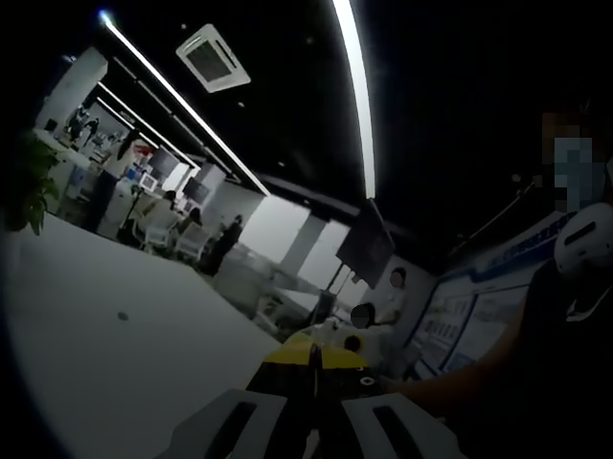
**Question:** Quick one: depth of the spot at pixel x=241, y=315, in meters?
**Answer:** Approximately 1.0 m.

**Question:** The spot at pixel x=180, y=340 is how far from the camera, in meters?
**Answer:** Approximately 0.5 m.

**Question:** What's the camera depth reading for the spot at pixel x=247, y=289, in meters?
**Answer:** Approximately 1.6 m.

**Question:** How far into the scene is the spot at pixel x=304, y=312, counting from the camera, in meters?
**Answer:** Approximately 2.2 m.

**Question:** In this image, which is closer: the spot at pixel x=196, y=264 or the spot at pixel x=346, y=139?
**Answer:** The spot at pixel x=346, y=139.

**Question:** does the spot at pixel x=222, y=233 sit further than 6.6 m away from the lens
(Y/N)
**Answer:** N.

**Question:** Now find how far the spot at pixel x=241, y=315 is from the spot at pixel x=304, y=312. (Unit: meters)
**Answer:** Approximately 1.3 m.

